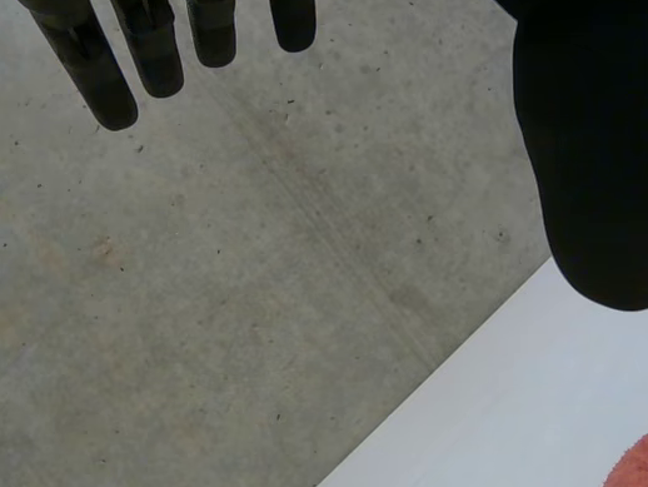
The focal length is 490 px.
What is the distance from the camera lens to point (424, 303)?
0.710m

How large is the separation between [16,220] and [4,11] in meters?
0.276

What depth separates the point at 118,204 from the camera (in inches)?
24.43

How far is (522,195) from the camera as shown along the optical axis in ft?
2.541

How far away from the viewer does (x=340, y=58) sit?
72.8 cm

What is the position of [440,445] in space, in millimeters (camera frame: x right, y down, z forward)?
(123, 212, 522)

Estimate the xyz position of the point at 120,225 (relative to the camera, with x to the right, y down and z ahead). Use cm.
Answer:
(-26.0, -2.3, 61.8)

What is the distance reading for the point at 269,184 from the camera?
0.675m

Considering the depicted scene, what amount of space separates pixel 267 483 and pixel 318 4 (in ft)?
2.219

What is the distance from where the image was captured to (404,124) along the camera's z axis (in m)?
0.740

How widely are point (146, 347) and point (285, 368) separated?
179 millimetres

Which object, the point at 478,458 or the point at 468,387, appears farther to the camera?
the point at 468,387

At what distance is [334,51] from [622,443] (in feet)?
1.967

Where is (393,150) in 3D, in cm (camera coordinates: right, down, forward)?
(10.2, -13.7, 72.9)

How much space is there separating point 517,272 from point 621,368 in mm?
336

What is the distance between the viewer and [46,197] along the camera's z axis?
0.600m

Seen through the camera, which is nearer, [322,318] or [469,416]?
[469,416]

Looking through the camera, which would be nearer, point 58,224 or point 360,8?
point 58,224

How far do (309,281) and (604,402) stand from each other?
1.222 feet

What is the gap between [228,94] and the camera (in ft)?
2.223

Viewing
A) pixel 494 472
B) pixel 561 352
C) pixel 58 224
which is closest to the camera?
pixel 494 472

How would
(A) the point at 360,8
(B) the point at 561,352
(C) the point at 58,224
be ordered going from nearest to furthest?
(B) the point at 561,352, (C) the point at 58,224, (A) the point at 360,8

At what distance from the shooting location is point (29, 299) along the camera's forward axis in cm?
58.1
